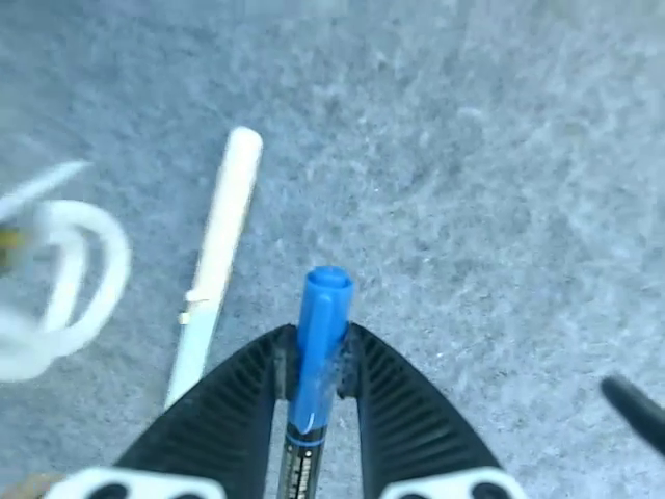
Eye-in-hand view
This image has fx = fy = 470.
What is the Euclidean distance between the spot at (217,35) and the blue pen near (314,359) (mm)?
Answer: 118 mm
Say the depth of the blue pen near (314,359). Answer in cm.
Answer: 12.1 cm
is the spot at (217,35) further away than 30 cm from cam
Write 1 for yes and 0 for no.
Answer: 0
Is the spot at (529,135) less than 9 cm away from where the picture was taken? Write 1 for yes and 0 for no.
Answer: 0
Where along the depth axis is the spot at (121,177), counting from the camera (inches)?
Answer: 7.3 in
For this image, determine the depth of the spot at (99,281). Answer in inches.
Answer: 7.9 in
